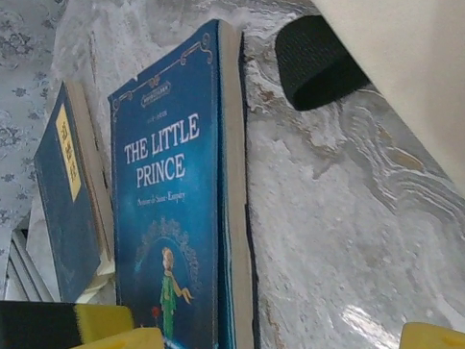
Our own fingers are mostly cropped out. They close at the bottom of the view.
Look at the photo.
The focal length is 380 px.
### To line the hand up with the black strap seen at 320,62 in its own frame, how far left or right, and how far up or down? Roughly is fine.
right by 1 cm and up by 6 cm

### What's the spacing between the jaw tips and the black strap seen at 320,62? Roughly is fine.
10 cm

